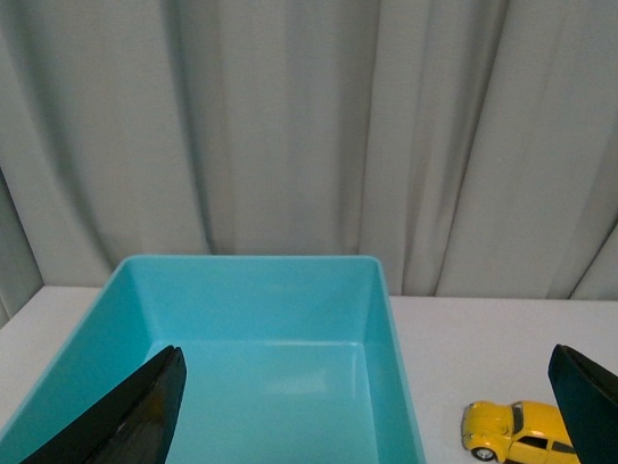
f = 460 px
Q1. More than 66 cm between the camera and the surface at [130, 279]? (yes/no)
A1. no

Q2. Tell me which of the surface at [377, 251] and the surface at [467, 79] is more distant from the lens. Answer in a sentence.
A2. Out of the surface at [377, 251] and the surface at [467, 79], the one further from the camera is the surface at [377, 251].

Q3. Estimate the camera's range to the surface at [330, 372]. Answer in a sentence.
A3. Relative to the camera, the surface at [330, 372] sits at a depth of 42.8 cm.

Q4. So which is further, the surface at [599, 262] or the surface at [443, 87]? Answer in a sentence.
A4. Looking at the surface at [599, 262] and the surface at [443, 87], the one further back is the surface at [599, 262].

Q5. Can you tell if the surface at [567, 230] is more than 24 cm away from the camera? (yes/no)
A5. yes

Q6. How much distance lies between the surface at [599, 262] and the surface at [377, 251], point to point? Answer in a sentence.
A6. The 3D distance between the surface at [599, 262] and the surface at [377, 251] comes to 24.8 cm.

Q7. Tell me how far it is between the surface at [330, 372] and the surface at [467, 79]. Answer in a sentence.
A7. A string stretched from the surface at [330, 372] to the surface at [467, 79] would measure 30.1 cm.

